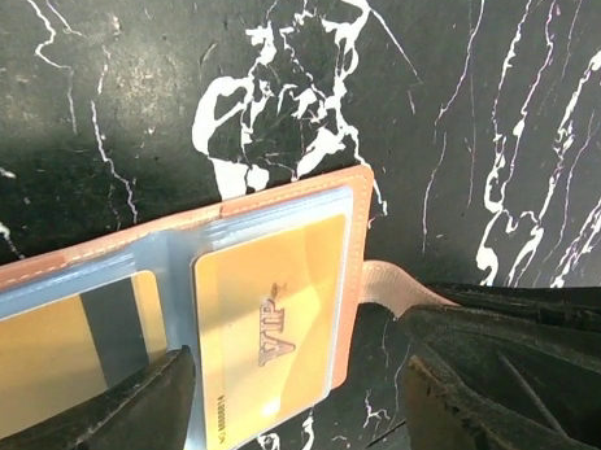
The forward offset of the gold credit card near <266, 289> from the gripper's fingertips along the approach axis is 0.8 in.
